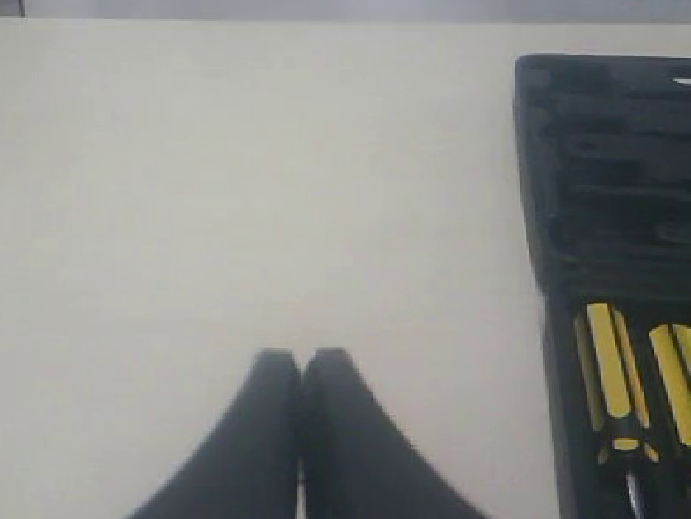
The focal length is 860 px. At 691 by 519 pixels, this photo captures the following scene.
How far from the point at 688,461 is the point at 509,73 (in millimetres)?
347

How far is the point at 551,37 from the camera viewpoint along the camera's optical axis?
0.648 metres

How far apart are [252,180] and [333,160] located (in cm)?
5.1

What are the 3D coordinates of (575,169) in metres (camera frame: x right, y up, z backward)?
(0.123, 0.048, -0.469)

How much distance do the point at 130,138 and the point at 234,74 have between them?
10.5 centimetres

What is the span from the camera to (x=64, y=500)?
1.060 feet

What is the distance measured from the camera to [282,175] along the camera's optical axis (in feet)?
1.631

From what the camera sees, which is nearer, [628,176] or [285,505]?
[285,505]

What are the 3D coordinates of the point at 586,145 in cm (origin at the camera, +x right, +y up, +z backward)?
(13.5, 6.5, -49.1)

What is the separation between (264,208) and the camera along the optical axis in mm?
470

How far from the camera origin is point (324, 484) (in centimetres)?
8.1

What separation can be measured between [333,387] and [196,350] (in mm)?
291

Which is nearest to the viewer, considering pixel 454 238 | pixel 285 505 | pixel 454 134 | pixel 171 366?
pixel 285 505

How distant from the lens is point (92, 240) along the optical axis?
17.62 inches

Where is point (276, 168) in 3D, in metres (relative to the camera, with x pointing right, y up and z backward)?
(-0.040, 0.054, -0.504)

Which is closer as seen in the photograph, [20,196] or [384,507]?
[384,507]

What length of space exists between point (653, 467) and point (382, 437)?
254mm

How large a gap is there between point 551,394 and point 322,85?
302mm

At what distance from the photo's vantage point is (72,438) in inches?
13.61

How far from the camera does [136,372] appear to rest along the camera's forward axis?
0.374m

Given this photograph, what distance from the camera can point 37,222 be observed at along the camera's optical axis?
1.502 feet

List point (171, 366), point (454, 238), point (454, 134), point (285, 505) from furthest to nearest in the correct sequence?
point (454, 134), point (454, 238), point (171, 366), point (285, 505)

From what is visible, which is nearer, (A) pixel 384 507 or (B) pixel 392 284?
(A) pixel 384 507
